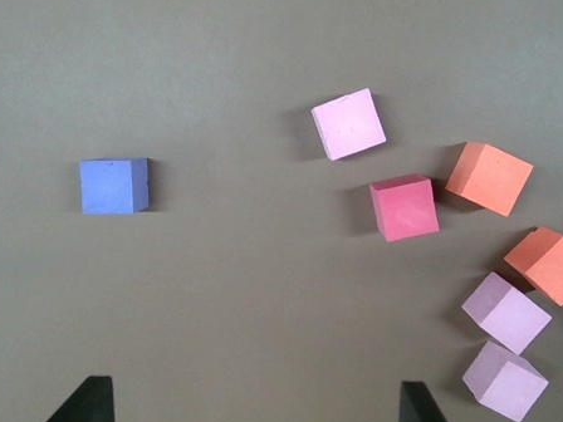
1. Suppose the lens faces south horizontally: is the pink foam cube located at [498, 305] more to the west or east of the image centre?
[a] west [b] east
a
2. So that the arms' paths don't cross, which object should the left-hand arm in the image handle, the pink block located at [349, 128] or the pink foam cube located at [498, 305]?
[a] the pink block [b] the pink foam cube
a
